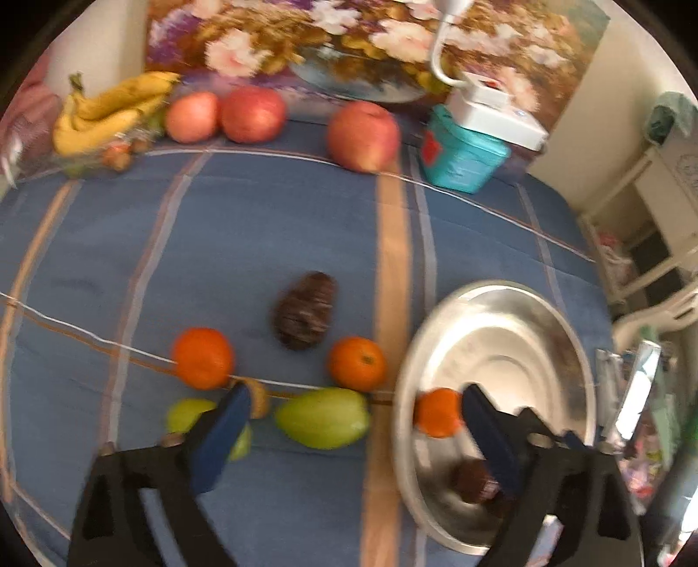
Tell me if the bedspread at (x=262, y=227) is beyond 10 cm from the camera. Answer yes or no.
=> Yes.
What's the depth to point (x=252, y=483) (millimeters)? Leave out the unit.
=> 136
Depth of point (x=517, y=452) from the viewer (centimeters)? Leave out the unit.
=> 6.6
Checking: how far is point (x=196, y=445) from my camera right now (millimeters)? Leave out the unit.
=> 63
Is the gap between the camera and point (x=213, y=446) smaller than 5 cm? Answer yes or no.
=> No.
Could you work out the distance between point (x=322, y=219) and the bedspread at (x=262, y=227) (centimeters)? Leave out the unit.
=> 5.0
